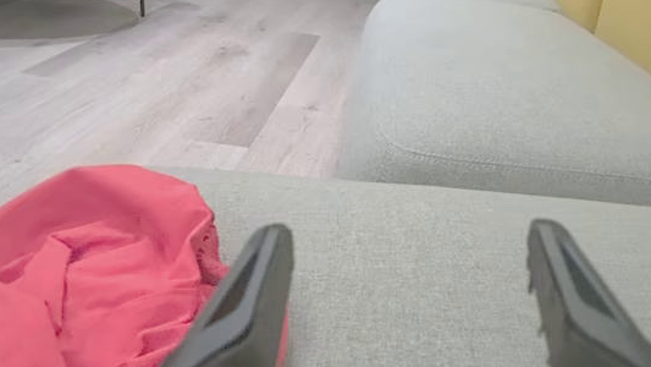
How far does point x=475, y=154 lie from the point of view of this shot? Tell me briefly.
Somewhere near 67.5 cm.
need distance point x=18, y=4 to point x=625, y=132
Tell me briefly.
My estimate is 251.1 cm.
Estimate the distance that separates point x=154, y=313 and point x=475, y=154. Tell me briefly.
Around 47.3 cm, point to point.
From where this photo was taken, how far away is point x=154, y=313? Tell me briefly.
Close to 28.5 cm.
